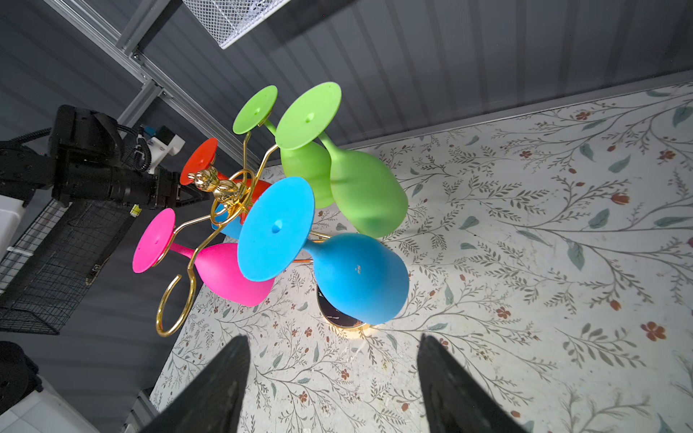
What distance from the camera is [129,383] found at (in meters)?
0.66

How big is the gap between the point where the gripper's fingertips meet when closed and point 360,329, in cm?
35.8

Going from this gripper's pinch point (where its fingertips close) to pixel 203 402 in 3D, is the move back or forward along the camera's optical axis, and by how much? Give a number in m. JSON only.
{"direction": "back", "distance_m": 0.032}

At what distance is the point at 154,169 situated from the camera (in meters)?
0.44

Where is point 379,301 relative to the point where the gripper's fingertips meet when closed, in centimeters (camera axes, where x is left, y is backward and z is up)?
(-4.5, -14.0, -3.1)

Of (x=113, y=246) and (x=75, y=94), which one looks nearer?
(x=113, y=246)

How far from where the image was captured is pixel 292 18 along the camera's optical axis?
1.506 ft

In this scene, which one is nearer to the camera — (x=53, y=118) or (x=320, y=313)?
(x=320, y=313)

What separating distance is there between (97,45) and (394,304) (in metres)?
0.90

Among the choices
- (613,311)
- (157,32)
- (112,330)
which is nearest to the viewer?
(613,311)

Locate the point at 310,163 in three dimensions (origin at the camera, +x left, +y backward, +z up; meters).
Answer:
(0.034, -0.358, 0.066)

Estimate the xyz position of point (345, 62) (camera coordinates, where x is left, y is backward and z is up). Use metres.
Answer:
(-0.025, -0.505, 0.290)

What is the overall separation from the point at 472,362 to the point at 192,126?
0.92 m

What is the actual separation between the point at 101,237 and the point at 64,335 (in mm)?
260

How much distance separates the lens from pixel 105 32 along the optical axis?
0.61 meters

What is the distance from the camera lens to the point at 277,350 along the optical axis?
19.38 inches

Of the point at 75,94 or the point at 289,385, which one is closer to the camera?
the point at 289,385

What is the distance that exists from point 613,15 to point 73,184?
791 mm

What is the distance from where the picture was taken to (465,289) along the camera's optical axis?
360 mm

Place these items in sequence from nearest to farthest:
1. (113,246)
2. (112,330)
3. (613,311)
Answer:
(613,311) < (113,246) < (112,330)

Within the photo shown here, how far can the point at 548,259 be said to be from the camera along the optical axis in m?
0.32

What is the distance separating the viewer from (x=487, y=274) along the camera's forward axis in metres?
0.35

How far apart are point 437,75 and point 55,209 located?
85.9 centimetres

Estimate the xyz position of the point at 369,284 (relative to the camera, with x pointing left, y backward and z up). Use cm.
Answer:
(-3.2, -21.9, -6.2)

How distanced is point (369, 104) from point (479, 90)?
0.23 meters

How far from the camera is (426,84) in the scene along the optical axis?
491mm

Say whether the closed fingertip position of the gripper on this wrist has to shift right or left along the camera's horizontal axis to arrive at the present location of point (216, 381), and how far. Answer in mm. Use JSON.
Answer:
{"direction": "left", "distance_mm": 32}
